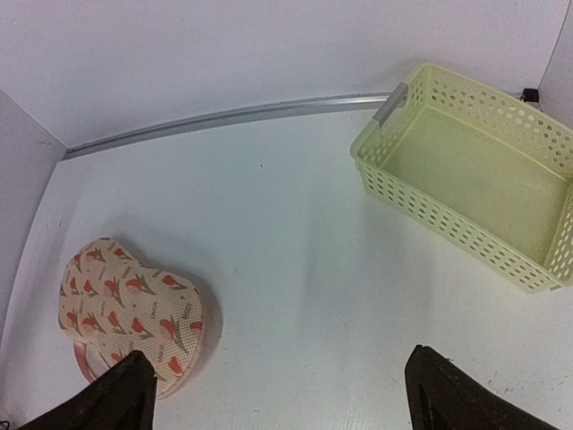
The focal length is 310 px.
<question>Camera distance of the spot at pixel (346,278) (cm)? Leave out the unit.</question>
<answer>35.9</answer>
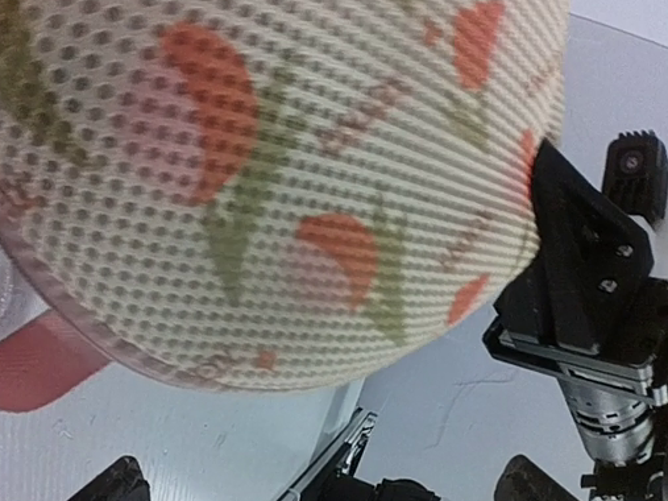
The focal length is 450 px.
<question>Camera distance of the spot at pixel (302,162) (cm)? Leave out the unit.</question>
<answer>7.9</answer>
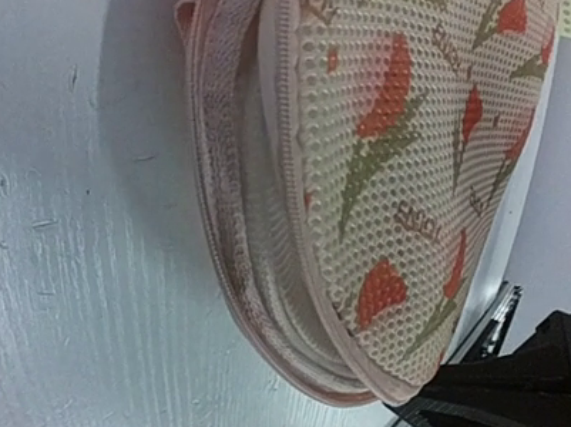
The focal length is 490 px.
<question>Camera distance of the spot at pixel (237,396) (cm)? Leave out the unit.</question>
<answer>19.5</answer>
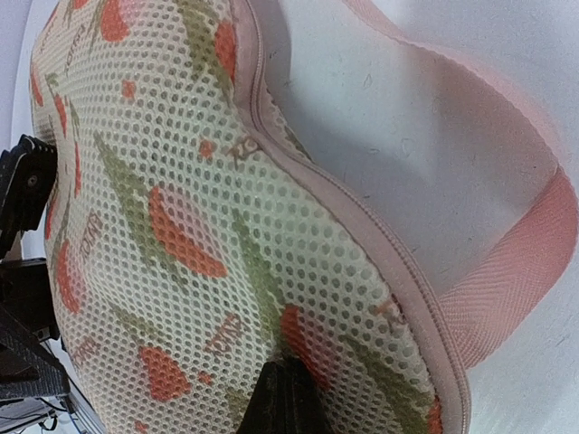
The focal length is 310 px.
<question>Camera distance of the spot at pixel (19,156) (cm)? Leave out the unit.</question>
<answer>12.6</answer>
